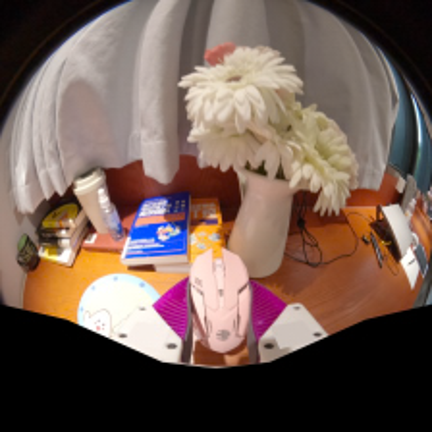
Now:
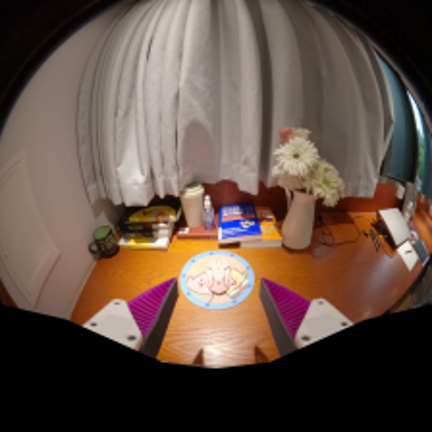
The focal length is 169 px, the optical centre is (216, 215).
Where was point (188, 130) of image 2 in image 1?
[65, 95]
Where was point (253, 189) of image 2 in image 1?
[159, 172]
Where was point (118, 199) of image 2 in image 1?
[18, 206]
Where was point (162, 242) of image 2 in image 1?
[66, 255]
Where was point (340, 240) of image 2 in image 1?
[331, 253]
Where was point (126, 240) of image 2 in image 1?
[43, 249]
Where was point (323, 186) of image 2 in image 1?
[315, 160]
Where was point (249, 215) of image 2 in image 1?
[177, 214]
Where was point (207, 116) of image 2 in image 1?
[96, 69]
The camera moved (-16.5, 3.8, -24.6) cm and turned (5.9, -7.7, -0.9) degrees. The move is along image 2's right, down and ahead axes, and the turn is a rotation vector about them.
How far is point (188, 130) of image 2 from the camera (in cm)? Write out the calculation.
Match in image 1: (65, 95)
Lens distortion: too large to triangulate
Depth by eye ≈ 43.1 cm
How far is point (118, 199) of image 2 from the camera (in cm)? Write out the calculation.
Match in image 1: (18, 206)
Lens distortion: too large to triangulate
Depth by eye ≈ 47.1 cm
